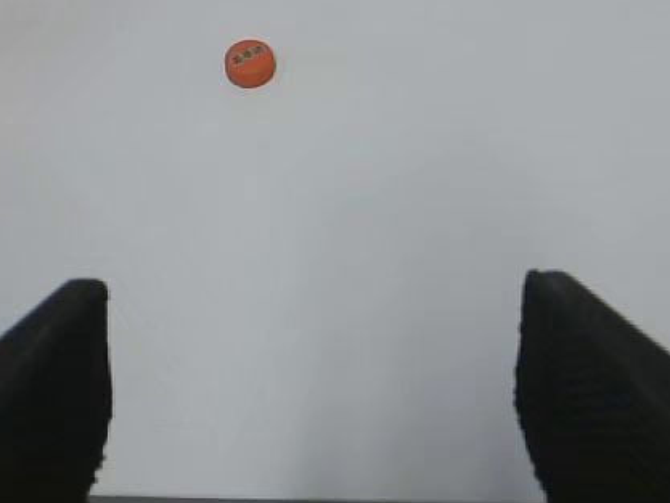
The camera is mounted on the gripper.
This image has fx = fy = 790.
How far off is the cap @ (249, 63) from whoever took this picture, in cm? Spell it out. forty-four centimetres
Is the spot at pixel (204, 26) more distant from the camera than 24 centimetres? Write 1 for yes and 0 for no. 1
Which is the far one, the spot at pixel (545, 24) or the spot at pixel (445, 286)? the spot at pixel (545, 24)
How much extra distance from the camera does the spot at pixel (320, 92) have compared with the spot at pixel (625, 267), in cm? Spell it out. six centimetres
Find the depth of the spot at pixel (368, 470). I need it in cm. Spell it out. thirty-four centimetres
I'd like the distance from the camera to the spot at pixel (58, 164). I need it in cm. Spell it out. forty-three centimetres
